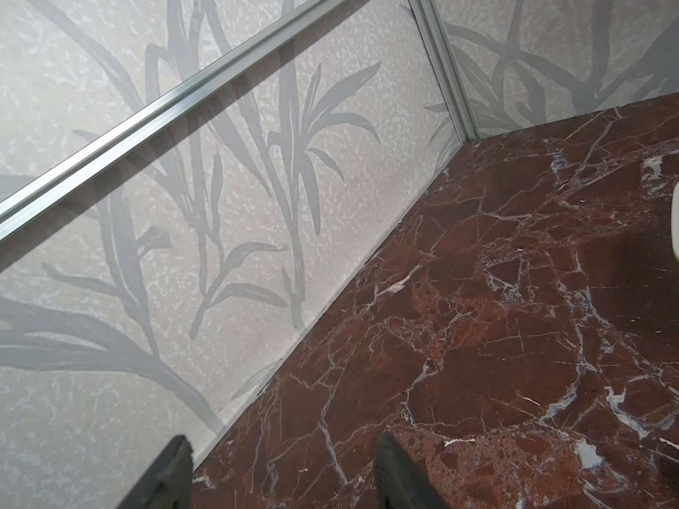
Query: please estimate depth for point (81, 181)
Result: 35.2 cm.
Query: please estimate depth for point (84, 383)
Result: 38.8 cm.
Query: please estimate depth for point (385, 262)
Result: 61.7 cm.
